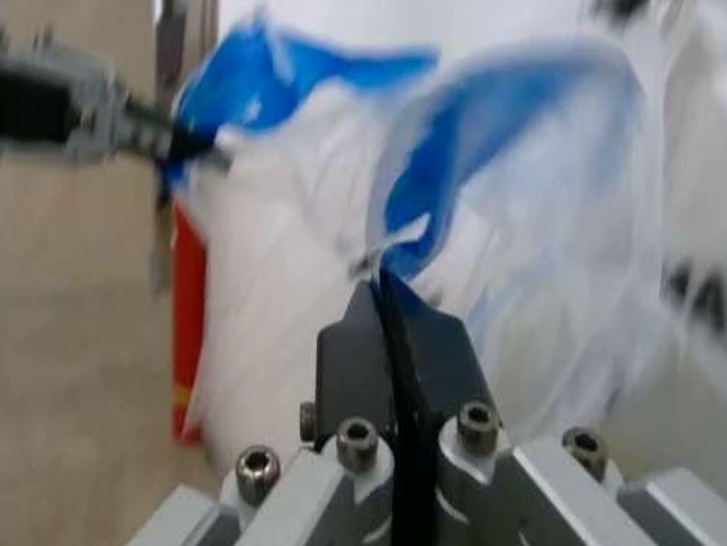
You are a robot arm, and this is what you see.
How far away from the viewer does the point at column 712, row 169 sit? -> The point at column 712, row 169 sits about 363 mm away.
How far away from the viewer does the point at column 36, row 220 sit? -> The point at column 36, row 220 sits about 1867 mm away.
How far away from the viewer does the point at column 122, row 23 sit? -> The point at column 122, row 23 sits about 1913 mm away.
How far away from the viewer does the point at column 55, row 409 sit? -> The point at column 55, row 409 sits about 1133 mm away.
How far away from the viewer does the point at column 64, row 509 sit? -> The point at column 64, row 509 sits about 833 mm away.
How far away from the viewer does the point at column 708, row 46 sit? -> The point at column 708, row 46 sits about 360 mm away.
depth of the point at column 133, row 273 -> That's 2131 mm.
